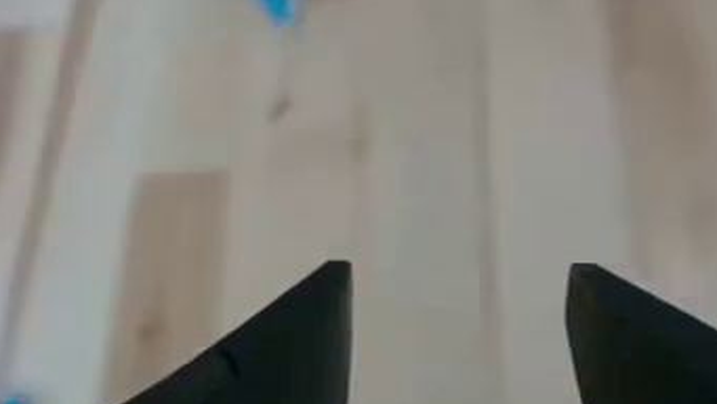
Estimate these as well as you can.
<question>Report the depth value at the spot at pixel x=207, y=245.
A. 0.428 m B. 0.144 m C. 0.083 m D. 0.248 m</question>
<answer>D</answer>
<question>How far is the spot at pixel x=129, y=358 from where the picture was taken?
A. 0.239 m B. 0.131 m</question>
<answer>A</answer>
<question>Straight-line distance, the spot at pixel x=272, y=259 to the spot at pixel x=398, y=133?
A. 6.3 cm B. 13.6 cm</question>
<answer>A</answer>
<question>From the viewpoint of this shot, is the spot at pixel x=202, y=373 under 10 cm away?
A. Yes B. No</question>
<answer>A</answer>
